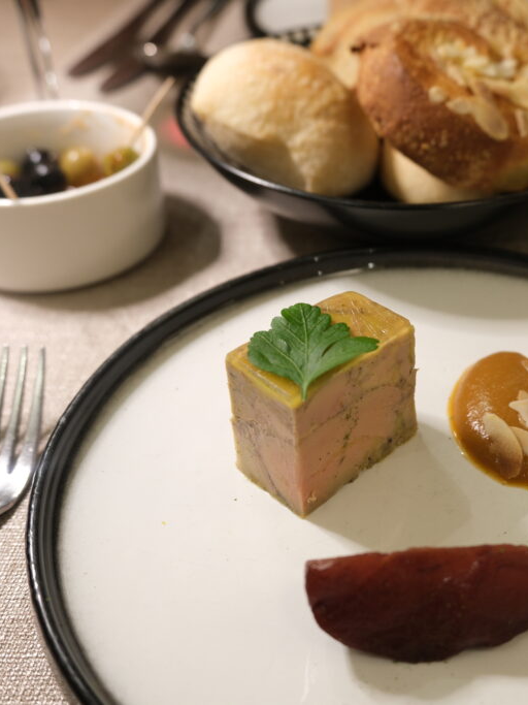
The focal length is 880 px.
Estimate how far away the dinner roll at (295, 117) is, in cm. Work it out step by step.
Opposite edges: (207, 61), (373, 176)
Real span ≈ 8.2 cm
Apparent span = √((373 − 207)² + (176 − 61)²) = 202 px
Depth = focal length × real span / apparent span = 880 × 8.2 / 202 = 35.7 cm
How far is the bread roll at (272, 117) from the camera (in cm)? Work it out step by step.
Opposite edges: (204, 65), (372, 177)
Real span ≈ 8.2 cm
Apparent span = √((372 − 204)² + (177 − 65)²) = 202 px
Depth = focal length × real span / apparent span = 880 × 8.2 / 202 = 35.7 cm
